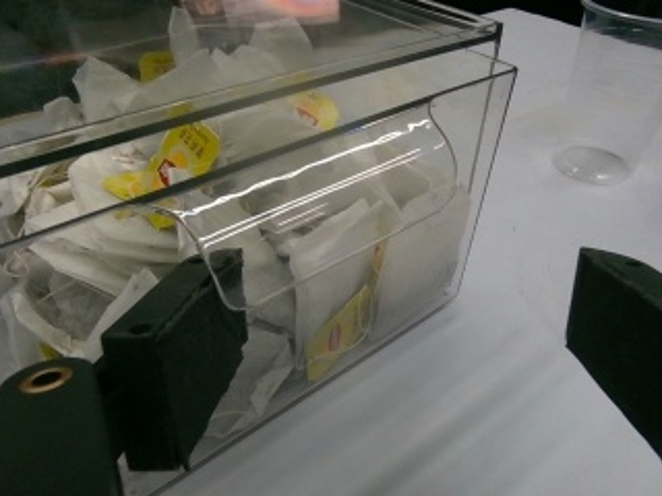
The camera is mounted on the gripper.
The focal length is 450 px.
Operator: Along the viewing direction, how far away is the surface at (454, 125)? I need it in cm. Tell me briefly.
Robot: Roughly 14.1 cm.
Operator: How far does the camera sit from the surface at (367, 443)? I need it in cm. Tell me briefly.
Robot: 15.3 cm or so.
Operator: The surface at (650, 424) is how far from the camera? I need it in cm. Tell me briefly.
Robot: Roughly 7.1 cm.
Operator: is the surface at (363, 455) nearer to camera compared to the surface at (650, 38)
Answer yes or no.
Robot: yes
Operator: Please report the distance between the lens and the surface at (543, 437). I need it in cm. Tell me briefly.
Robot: Close to 15.1 cm.
